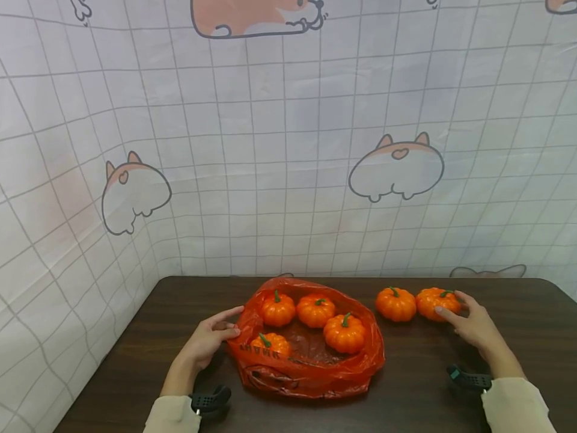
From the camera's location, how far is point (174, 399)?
1.431 feet

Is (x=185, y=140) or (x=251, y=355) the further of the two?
(x=185, y=140)

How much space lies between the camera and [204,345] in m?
0.52

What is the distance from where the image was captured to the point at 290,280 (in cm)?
66.5

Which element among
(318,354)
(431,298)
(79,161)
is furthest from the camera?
(431,298)

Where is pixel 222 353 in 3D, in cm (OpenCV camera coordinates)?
(-13.4, 30.7, 59.8)

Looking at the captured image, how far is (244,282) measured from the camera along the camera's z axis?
876mm

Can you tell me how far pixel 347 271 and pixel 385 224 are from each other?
0.601 feet

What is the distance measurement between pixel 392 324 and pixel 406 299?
0.236 feet

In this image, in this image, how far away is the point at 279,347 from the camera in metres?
0.55

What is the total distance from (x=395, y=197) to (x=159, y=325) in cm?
63.8

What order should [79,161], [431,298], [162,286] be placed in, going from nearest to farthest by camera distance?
[79,161] < [431,298] < [162,286]

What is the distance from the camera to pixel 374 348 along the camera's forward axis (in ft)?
1.74

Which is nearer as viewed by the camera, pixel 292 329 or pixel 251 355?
pixel 251 355

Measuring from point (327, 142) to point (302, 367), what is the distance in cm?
48.2

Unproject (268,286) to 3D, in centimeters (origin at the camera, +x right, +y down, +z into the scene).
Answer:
(-4.3, 16.8, 65.2)

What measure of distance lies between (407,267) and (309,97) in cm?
56.0

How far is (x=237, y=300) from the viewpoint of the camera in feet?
2.64

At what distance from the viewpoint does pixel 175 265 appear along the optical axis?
82.1 cm

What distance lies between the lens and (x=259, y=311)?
2.063ft

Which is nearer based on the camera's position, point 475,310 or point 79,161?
point 79,161

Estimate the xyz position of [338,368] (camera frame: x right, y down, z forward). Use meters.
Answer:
(0.081, 0.273, 0.489)

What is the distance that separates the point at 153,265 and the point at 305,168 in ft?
1.55
